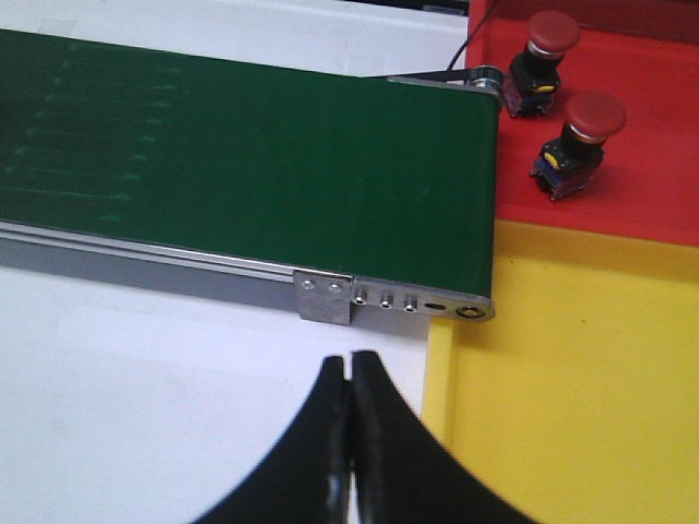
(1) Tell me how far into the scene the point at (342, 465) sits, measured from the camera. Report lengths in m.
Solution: about 0.077 m
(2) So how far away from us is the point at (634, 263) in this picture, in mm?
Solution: about 370 mm
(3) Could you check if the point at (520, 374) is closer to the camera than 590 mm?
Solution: yes
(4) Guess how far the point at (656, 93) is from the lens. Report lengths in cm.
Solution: about 46.4 cm
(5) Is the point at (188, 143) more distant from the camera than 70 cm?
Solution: no
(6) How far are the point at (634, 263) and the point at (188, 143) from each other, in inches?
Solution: about 12.1 in
